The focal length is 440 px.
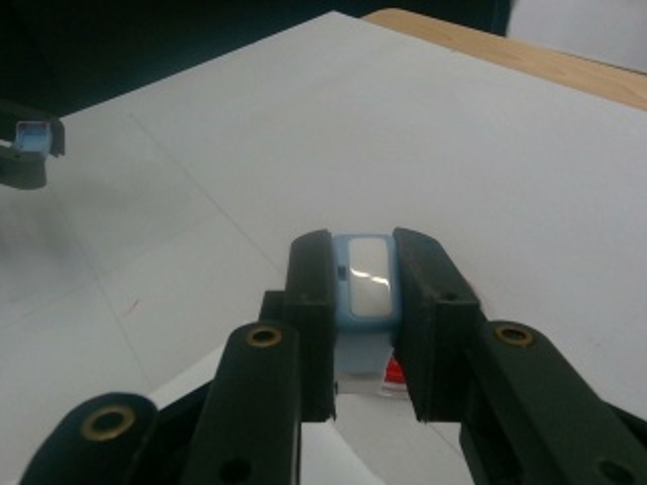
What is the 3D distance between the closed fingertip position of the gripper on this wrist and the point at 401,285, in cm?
2.3

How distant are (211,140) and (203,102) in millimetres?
72

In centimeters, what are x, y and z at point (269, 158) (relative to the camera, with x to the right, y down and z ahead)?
(-4.2, -6.6, 34.6)

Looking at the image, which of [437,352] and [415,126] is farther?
[415,126]

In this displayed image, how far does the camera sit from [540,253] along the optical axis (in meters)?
0.25

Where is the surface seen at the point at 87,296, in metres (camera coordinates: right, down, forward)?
(-0.145, 0.033, 0.267)

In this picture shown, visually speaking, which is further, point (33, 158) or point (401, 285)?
point (33, 158)

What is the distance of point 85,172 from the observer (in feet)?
1.19

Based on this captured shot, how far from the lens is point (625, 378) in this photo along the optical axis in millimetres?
192

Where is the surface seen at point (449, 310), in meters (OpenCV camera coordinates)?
(0.021, 0.011, 0.074)

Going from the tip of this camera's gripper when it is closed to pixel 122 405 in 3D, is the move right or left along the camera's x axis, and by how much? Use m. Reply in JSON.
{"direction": "left", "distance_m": 0.037}

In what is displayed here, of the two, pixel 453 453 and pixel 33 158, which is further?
pixel 33 158

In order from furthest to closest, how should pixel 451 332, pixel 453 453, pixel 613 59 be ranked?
pixel 613 59
pixel 453 453
pixel 451 332

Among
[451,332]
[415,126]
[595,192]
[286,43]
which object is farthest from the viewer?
[286,43]

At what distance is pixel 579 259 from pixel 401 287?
0.641ft

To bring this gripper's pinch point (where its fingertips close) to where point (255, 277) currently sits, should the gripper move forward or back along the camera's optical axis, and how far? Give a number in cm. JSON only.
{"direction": "forward", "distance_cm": 14.9}

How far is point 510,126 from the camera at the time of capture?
13.31 inches

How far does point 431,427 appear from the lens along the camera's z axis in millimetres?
189

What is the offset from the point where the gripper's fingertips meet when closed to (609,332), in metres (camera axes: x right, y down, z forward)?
(0.128, 0.034, 0.096)

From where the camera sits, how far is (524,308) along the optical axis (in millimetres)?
224

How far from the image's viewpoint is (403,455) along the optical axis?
18.2cm

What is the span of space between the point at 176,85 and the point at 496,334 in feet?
1.50

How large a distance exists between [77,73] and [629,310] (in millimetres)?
1000

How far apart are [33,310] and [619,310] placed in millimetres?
327

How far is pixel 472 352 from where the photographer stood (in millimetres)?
74

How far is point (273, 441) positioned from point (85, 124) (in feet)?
1.47

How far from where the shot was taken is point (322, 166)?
13.03 inches
